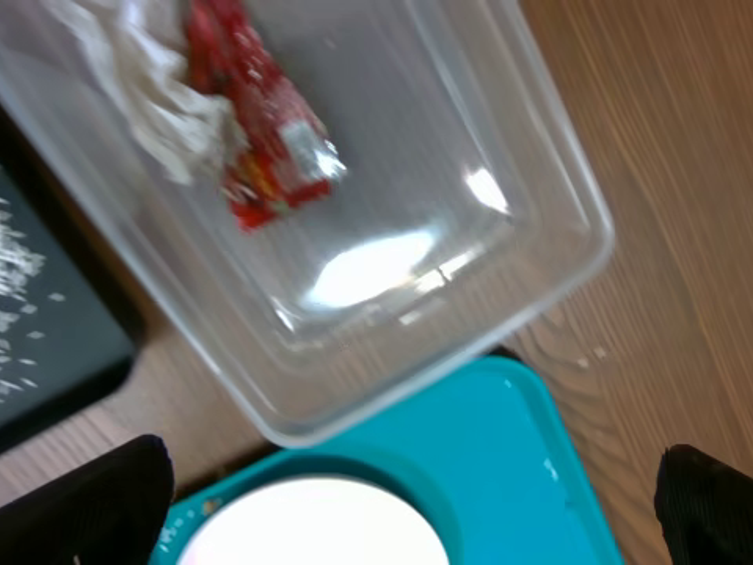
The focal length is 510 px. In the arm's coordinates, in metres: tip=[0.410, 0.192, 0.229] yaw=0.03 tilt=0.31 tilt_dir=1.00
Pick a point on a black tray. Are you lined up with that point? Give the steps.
Black tray: pixel (71, 366)
Where the gripper would land: (349, 263)
Gap right in the image ≈ -0.168 m
Gap up in the image ≈ -0.060 m
Image right, in the arm's axes = (cos(yaw), sin(yaw)) = (cos(0.03), sin(0.03)) = (1.000, 0.030)
Image up, in the arm's axes = (-sin(yaw), cos(yaw)) = (-0.030, 1.000)
Move = gap right × image right + gap up × image up = -0.168 × (1.000, 0.030) + (-0.060) × (-0.030, 1.000) = (-0.166, -0.065) m
Goal = tip + move = (0.410, 0.192) + (-0.166, -0.065) = (0.244, 0.127) m
Distance to move = √((-0.166)² + (-0.065)²) = 0.178 m
Lined up (within 0.02 m)? 0.178 ≥ 0.02, so no
